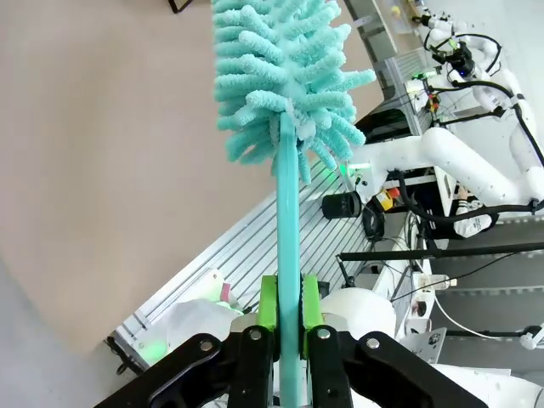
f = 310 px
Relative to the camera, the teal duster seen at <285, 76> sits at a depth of 12.5 cm.
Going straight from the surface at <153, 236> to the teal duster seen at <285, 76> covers 34.9 cm.
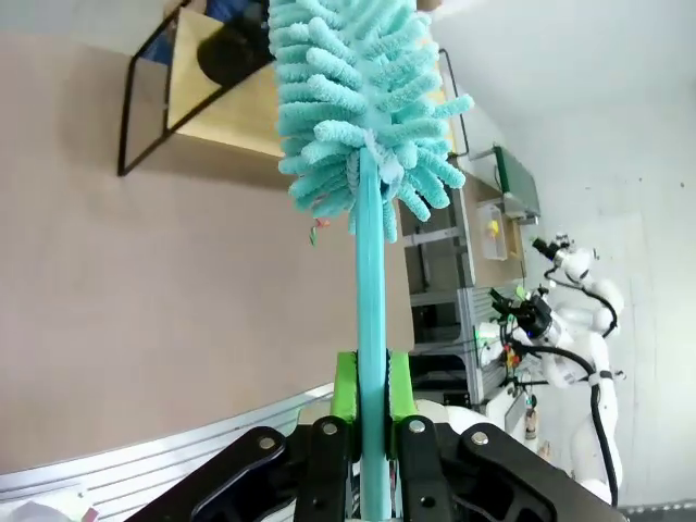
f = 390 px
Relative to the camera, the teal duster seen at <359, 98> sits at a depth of 14.1 cm.
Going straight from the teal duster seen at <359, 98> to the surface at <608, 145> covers 371.0 cm.
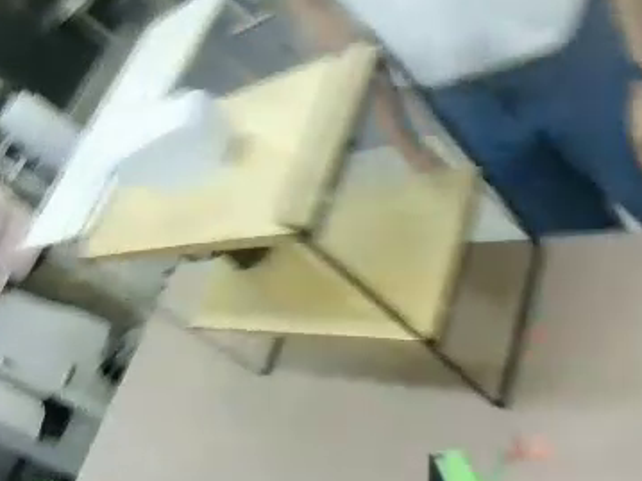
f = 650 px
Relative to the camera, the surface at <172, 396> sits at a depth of 104.9 cm.
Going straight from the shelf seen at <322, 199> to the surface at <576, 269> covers 36.6 cm.
